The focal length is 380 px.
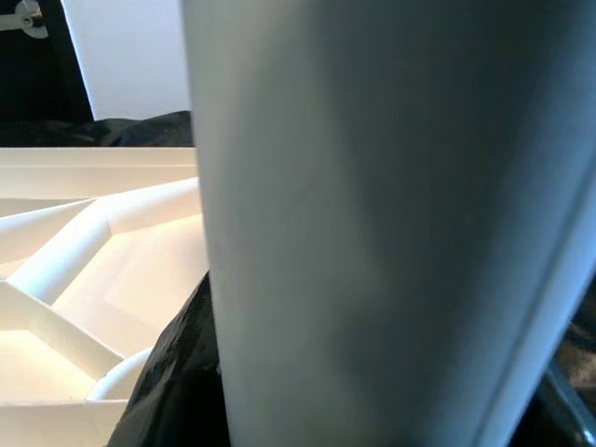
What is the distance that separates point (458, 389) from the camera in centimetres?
6.0

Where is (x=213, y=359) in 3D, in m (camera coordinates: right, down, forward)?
(-0.015, 0.024, 0.065)

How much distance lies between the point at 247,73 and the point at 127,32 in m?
0.674

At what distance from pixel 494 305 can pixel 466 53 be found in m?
0.035

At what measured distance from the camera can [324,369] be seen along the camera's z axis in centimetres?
6.0

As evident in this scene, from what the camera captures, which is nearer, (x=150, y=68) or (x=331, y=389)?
(x=331, y=389)

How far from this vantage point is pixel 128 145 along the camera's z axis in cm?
49.7

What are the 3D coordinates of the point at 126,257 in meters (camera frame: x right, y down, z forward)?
(-0.117, 0.026, 0.257)

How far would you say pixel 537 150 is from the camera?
1.80 inches

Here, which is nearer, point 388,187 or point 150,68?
point 388,187

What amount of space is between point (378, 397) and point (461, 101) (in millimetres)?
46

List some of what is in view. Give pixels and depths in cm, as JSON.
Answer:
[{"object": "leg", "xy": [372, 223], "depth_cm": 5.0}]

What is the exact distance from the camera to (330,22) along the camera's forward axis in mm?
44

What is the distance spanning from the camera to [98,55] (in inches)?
24.02

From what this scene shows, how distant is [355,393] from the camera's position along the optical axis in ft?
0.200

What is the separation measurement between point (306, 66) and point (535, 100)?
2.7 cm

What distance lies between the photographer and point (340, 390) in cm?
6.1

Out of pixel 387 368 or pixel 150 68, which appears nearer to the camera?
pixel 387 368
